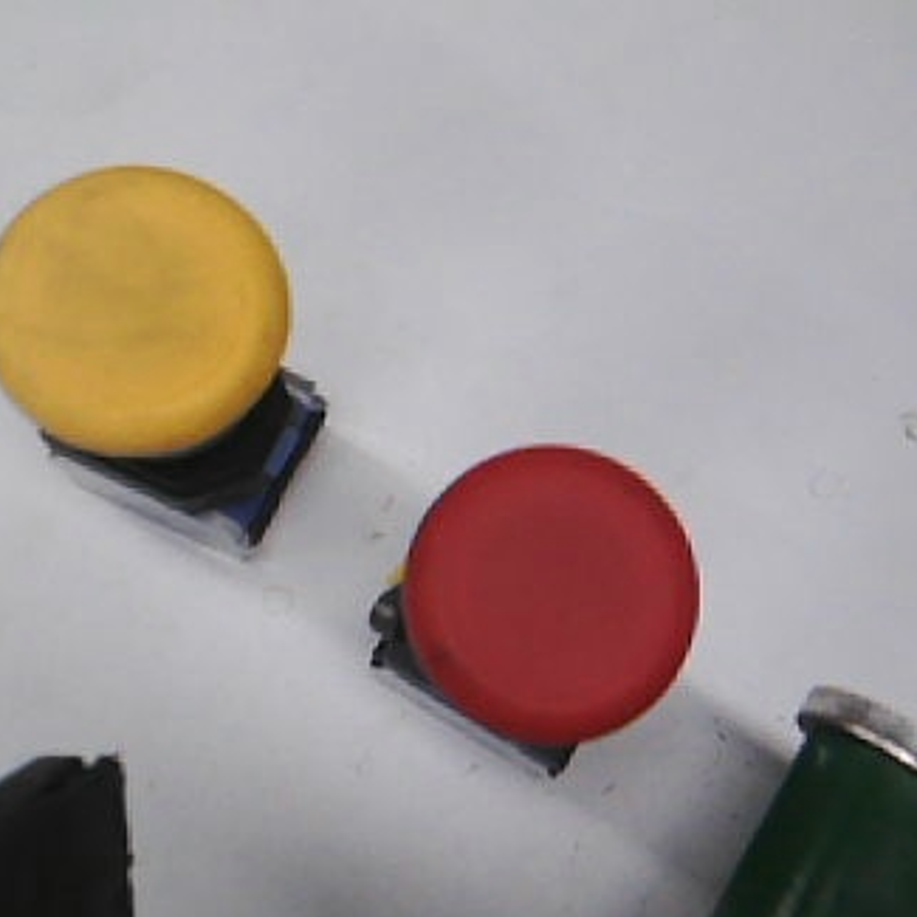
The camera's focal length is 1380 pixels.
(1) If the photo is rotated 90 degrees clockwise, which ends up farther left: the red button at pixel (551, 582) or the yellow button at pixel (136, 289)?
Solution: The red button
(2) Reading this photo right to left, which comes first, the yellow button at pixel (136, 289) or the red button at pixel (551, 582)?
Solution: The red button
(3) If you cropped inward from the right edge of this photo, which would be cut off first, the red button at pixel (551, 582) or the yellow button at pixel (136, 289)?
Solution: The red button
